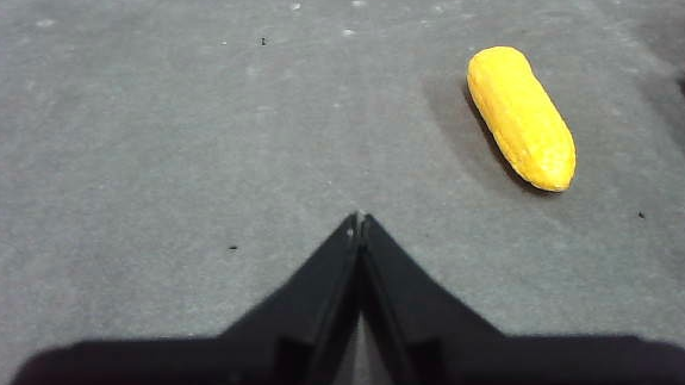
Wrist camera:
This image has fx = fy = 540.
**Question:** Check whether the width of the yellow corn cob at column 523, row 119 is under 3 inches.
**Answer:** yes

**Question:** depth of the yellow corn cob at column 523, row 119
Round it.
**Answer:** ~12 inches

